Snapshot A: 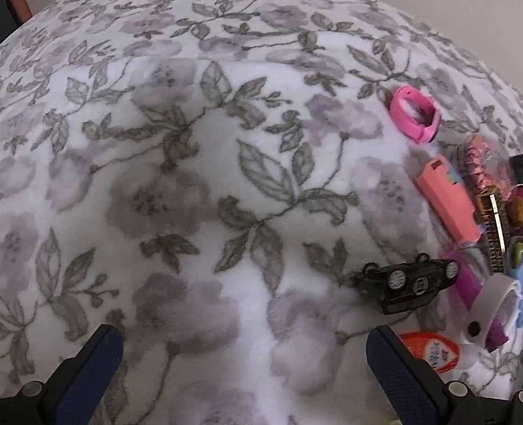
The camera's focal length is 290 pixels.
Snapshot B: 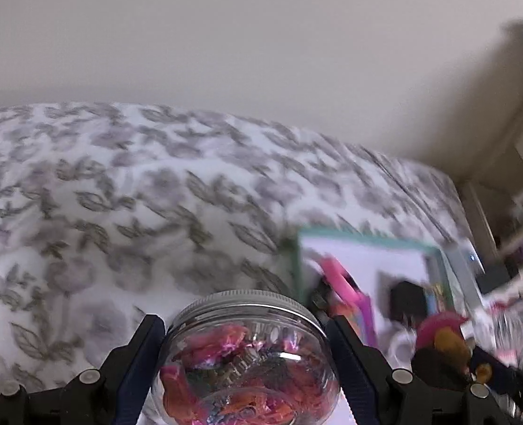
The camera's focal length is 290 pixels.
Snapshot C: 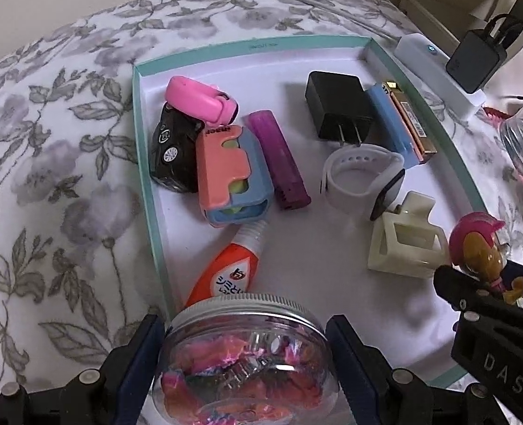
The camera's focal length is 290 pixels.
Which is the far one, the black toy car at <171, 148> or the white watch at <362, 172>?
the white watch
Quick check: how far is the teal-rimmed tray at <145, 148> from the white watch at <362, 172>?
approximately 154 mm
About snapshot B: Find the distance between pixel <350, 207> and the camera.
approximately 411 mm
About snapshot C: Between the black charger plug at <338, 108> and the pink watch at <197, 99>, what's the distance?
approximately 94 mm
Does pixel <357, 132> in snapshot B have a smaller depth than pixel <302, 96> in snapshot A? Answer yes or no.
no
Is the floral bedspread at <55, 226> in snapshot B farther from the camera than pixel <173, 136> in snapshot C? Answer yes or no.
yes
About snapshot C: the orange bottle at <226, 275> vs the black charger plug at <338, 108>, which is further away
the black charger plug
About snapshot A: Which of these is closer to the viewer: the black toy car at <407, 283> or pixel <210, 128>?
the black toy car at <407, 283>
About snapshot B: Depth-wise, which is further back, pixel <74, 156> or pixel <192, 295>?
pixel <74, 156>
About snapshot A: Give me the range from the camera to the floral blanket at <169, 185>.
approximately 191 mm
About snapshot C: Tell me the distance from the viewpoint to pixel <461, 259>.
approximately 136 mm
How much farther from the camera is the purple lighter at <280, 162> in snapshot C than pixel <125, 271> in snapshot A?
27 mm
